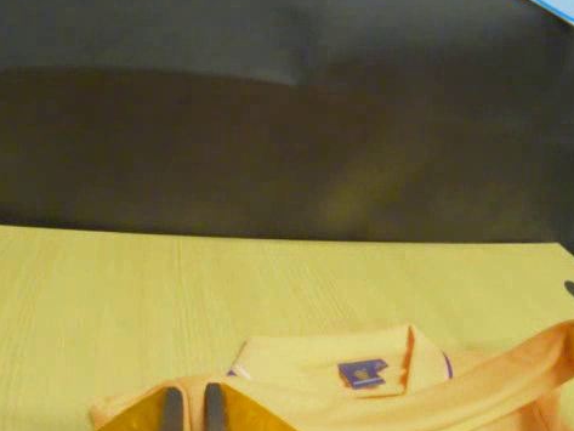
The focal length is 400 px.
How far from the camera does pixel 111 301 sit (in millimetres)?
286

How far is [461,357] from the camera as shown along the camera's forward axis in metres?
0.310

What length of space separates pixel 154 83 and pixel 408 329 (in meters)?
0.331

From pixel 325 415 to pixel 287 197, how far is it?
24.3 centimetres

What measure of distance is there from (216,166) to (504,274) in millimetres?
434

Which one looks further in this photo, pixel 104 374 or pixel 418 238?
pixel 418 238

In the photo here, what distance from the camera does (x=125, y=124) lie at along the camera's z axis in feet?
1.005

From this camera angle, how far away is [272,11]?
0.953ft

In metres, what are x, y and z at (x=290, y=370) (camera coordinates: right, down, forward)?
(0.008, 0.128, 0.266)

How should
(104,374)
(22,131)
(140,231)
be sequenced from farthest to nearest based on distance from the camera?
1. (140,231)
2. (22,131)
3. (104,374)

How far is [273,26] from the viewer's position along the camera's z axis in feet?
0.976

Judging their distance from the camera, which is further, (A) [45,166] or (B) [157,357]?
(A) [45,166]

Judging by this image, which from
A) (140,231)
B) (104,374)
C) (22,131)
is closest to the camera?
(104,374)

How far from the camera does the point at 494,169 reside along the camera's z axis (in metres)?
0.458

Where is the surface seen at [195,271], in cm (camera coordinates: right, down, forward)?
(-8.4, 5.9, 35.1)

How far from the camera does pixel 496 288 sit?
0.457 metres

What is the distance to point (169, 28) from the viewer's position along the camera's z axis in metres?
0.275

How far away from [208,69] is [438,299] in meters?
0.354

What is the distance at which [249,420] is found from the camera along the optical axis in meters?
0.116

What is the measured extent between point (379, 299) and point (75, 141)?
13.32 inches

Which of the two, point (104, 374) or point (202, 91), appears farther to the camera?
point (202, 91)

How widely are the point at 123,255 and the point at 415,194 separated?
0.331m

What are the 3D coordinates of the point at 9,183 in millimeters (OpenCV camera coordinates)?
(-263, -37, 302)
